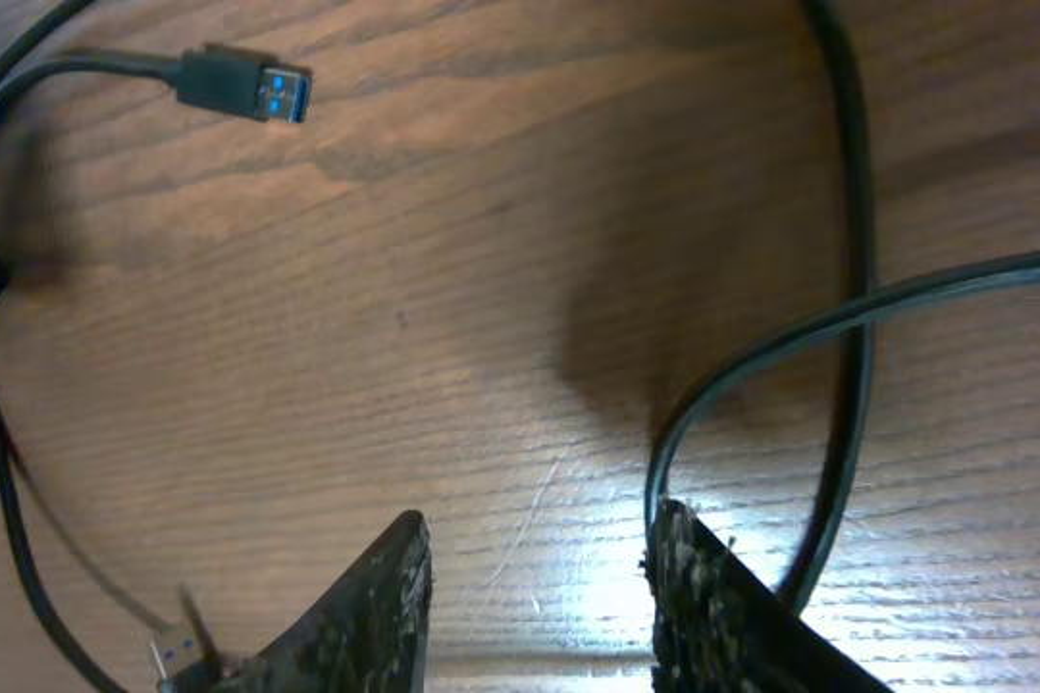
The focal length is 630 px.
Estimate the black USB plug seen at <237, 83>'s real width, not how big it looks in the image. Give it in centimetres. Number only.
Answer: 1.6
Distance of the black USB plug seen at <237, 83> from the lens? Give it in centimetres. Number only.
Answer: 16.7
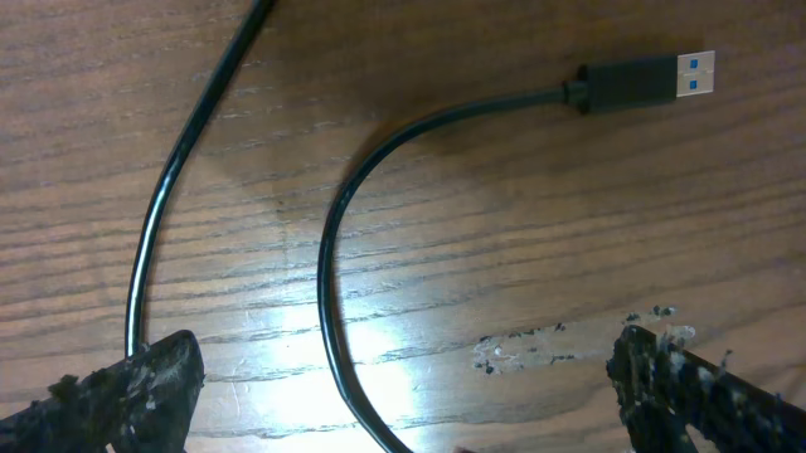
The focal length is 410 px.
Distance of the black USB plug seen at <642, 82> from the lens? Give it in centimetres. Number only.
Answer: 12.3
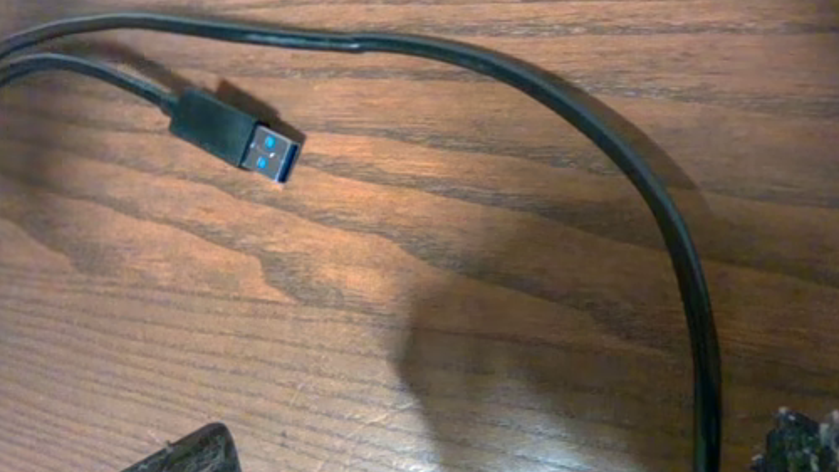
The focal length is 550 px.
Distance of the black USB plug seen at <218, 128> from the lens? Give it in centimetres. Number only.
Answer: 15.6
